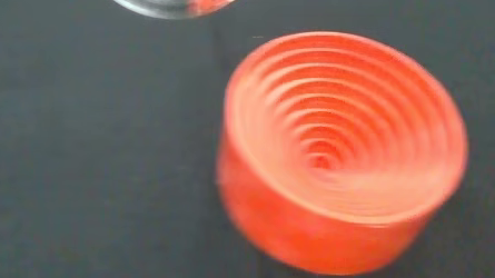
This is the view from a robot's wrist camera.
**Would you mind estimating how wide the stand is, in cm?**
9.6 cm

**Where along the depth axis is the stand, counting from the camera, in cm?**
31.4 cm

